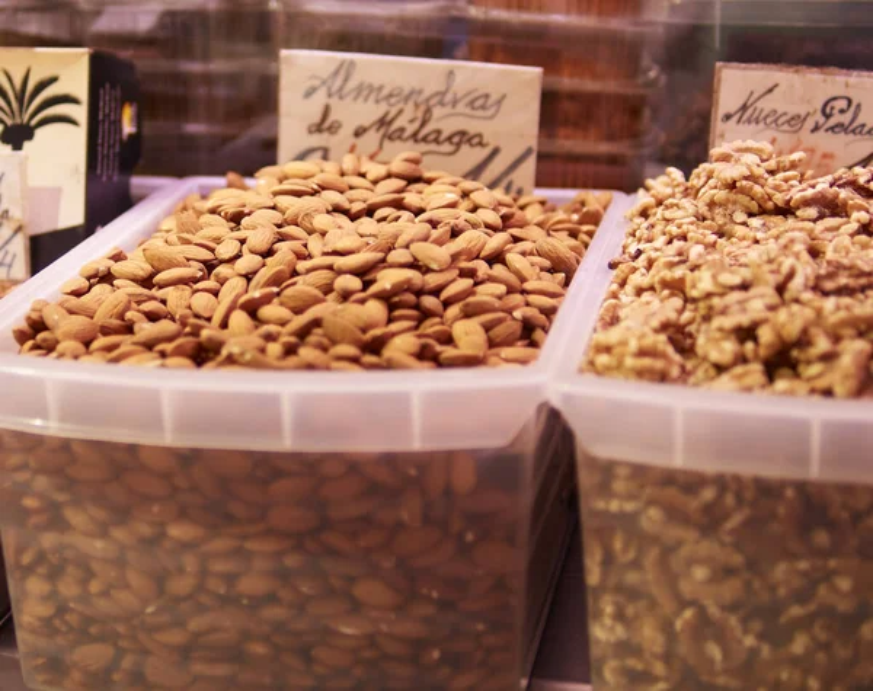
the small paper tag at (x=412, y=114) camera distance: 0.79 m
the spot at (x=352, y=28) / the small paper tag at (x=412, y=114) distance: 0.07 m
depth of the spot at (x=403, y=339): 0.60 m
the spot at (x=709, y=351) camera distance: 0.58 m
the spot at (x=403, y=339) → the spot at (x=709, y=351) length: 0.12 m
greater camera distance (the spot at (x=352, y=28), the spot at (x=728, y=477)): the spot at (x=352, y=28)
